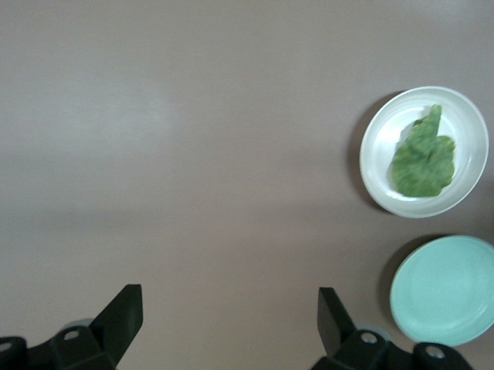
gripper to the beige plate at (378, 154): go left or go right? Tell me briefly.
=> I'm going with right.
Where is the lettuce left-right relative to the gripper fingers, and how far? Tell me briefly.
=> 277 millimeters to the right.
Determine the vertical component, in the gripper camera image, of the beige plate's offset from the gripper's pointing line. Tell me briefly.
=> Moving 88 millimeters up aligns it.
